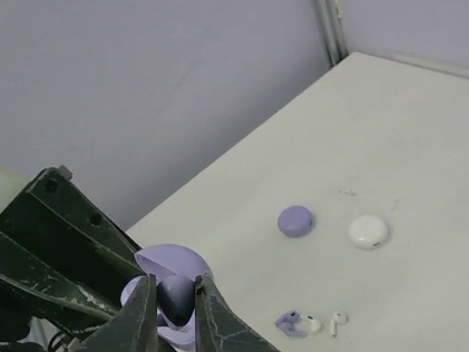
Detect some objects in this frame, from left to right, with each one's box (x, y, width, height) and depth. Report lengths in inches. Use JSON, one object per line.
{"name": "purple round disc", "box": [277, 205, 36, 32], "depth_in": 24.4}
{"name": "small white plastic piece", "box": [330, 312, 18, 26], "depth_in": 20.2}
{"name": "small white plastic piece", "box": [349, 215, 41, 35], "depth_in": 22.1}

